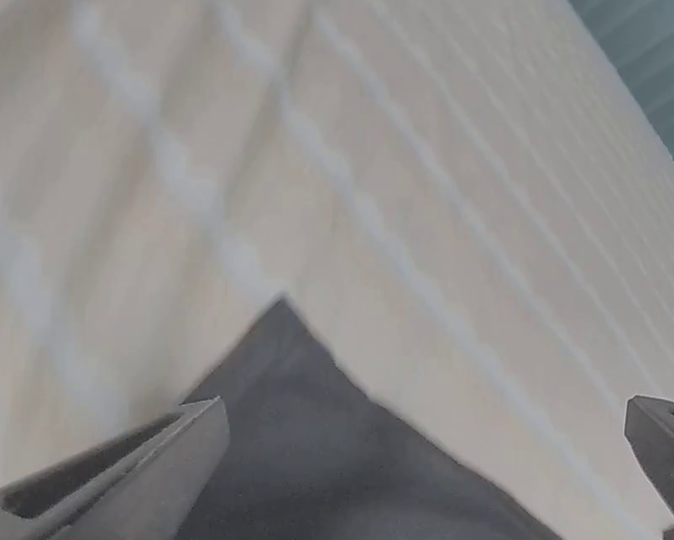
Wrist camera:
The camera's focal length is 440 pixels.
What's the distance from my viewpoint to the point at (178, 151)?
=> I'd say 18.4cm.
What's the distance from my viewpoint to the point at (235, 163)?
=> I'd say 19.9cm.
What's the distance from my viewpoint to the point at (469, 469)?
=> I'd say 20.6cm.
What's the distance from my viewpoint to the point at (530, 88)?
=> I'd say 43.9cm.
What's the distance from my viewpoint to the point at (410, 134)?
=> I'd say 28.0cm.
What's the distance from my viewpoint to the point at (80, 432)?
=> I'd say 13.6cm.
